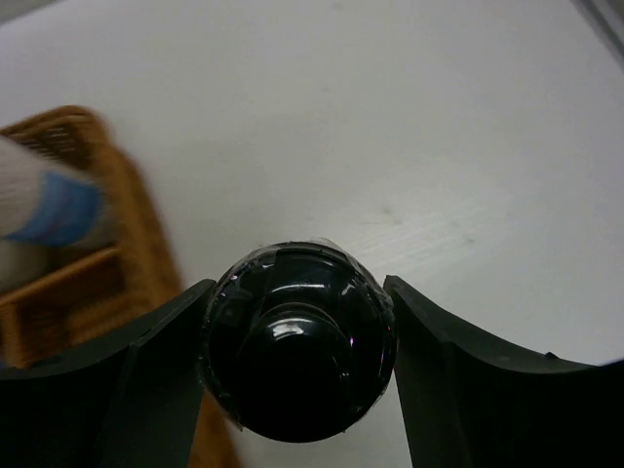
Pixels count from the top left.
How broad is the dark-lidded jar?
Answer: 5.2 cm
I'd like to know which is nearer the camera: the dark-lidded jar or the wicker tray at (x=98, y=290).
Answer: the dark-lidded jar
